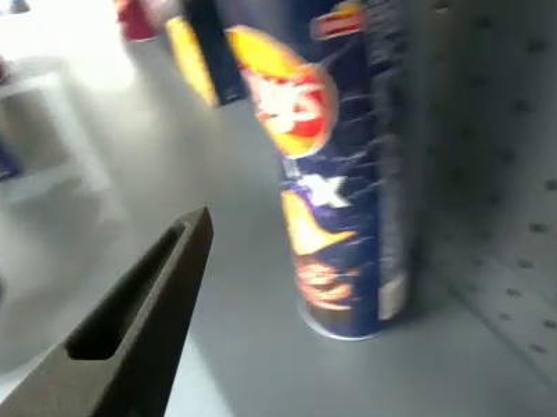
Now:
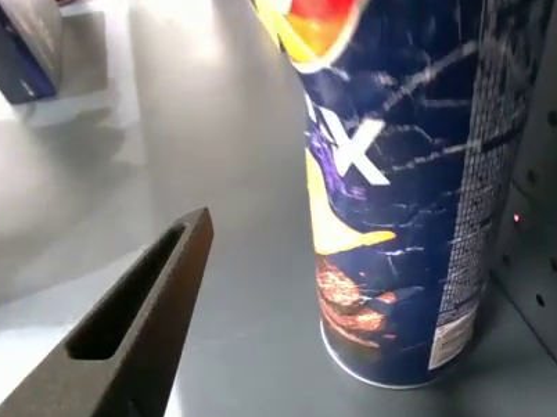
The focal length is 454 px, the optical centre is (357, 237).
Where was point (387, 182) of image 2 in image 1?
[347, 204]
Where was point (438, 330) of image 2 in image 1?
[381, 290]
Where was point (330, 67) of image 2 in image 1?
[313, 155]
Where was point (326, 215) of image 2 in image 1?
[307, 228]
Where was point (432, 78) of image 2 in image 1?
[362, 154]
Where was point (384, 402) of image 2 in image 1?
[357, 349]
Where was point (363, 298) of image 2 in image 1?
[335, 276]
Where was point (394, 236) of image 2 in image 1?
[354, 232]
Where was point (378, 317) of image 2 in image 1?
[348, 287]
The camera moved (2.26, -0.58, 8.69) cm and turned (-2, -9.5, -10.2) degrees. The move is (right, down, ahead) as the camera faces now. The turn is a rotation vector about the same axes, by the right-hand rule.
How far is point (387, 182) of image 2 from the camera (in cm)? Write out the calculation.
In image 1: (347, 204)
Lens distortion: small
Corrected for the turn = (347, 204) rotated by (2, 9.5, 10.2) degrees = (430, 193)
Parallax in x = 430 - 387 = 43 px
Pixels from centre = 430 - 357 = 73 px
Depth = (focal length * move right - pixels from centre * move ahead) / parallax = (454 * 2.26 - 73 * 8.69) / 43 = (1026.04 - 634.37) / 43 = 391.67 / 43 = 9.1 cm
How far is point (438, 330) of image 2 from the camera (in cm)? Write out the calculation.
In image 1: (381, 290)
Lens distortion: small
Corrected for the turn = (381, 290) rotated by (2, 9.5, 10.2) degrees = (449, 285)
Parallax in y = 285 - 330 = -45 px
Pixels from centre = 285 - 237 = 48 px
Depth = (focal length * move down - pixels from centre * move ahead) / parallax = (454 * (-0.58) - 48 * 8.69) / (-45) = (-263.32 - 417.12) / (-45) = -680.44 / (-45) = 15.1 cm
